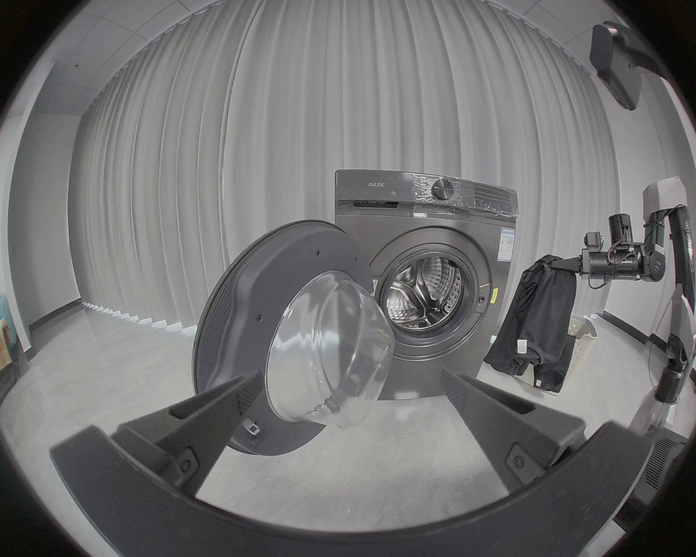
Range to the point at (481,288) in mm? Digits only.

547

Given the point at (319,157) and the point at (354,247), return the one farther from the camera.

point at (319,157)

Of the point at (199,146) and the point at (256,276), which lies nearer to the camera?

point at (256,276)

